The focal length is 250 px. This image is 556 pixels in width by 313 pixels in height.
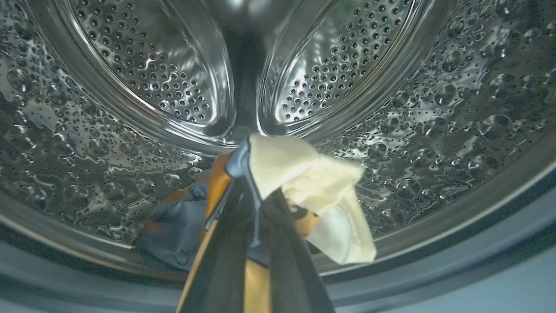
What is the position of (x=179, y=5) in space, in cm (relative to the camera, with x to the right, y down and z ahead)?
(-11.1, -17.0, 26.5)

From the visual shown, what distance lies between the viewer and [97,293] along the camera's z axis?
0.144 meters

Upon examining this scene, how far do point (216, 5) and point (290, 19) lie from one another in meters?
0.084

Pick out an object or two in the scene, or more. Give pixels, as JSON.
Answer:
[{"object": "clothes", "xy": [315, 185]}, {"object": "holed steel drum", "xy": [142, 73]}]

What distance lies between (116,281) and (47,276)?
0.037m

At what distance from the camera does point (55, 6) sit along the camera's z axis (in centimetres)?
22.6

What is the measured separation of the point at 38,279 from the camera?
0.129 metres

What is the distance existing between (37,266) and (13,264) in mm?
12

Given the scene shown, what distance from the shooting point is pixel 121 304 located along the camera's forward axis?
0.148 meters

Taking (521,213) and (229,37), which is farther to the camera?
(229,37)

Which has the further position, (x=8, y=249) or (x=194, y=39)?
(x=194, y=39)

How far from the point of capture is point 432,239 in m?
0.139

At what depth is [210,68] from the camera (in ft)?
1.035

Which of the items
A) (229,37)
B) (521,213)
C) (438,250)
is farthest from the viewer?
(229,37)

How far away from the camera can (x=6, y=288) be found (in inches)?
4.58

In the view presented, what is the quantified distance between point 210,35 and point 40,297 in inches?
10.99

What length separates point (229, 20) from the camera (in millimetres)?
273

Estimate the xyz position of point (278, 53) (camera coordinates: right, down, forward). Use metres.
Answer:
(0.000, -0.128, 0.305)
